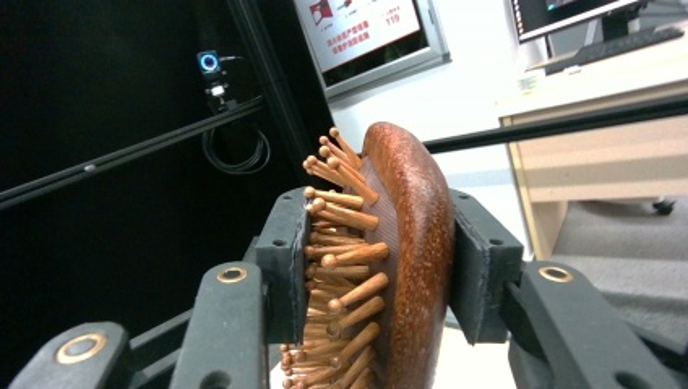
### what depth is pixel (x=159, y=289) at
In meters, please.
The depth is 1.211 m.

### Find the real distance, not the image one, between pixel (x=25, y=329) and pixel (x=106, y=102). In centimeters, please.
My estimate is 68.3 cm.

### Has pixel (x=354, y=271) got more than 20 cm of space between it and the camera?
No

